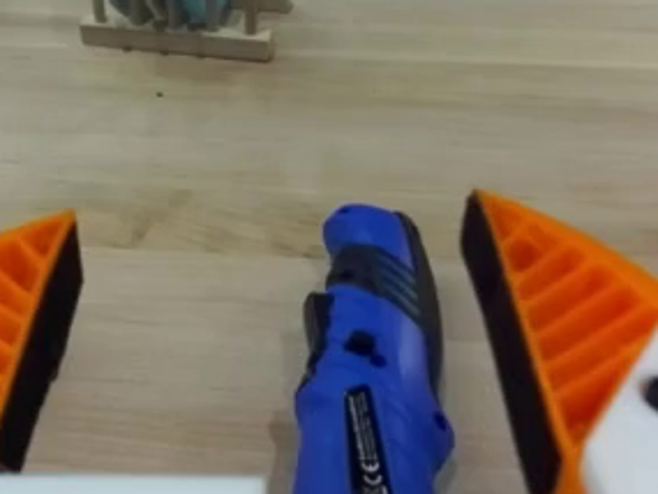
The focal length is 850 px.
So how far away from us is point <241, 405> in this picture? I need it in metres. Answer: 0.345
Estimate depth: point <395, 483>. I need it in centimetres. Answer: 27.7
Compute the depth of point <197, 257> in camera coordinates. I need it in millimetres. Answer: 403
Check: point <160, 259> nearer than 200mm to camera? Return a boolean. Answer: False
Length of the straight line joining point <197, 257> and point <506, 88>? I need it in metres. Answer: 0.231
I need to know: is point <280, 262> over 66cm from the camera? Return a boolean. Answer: False
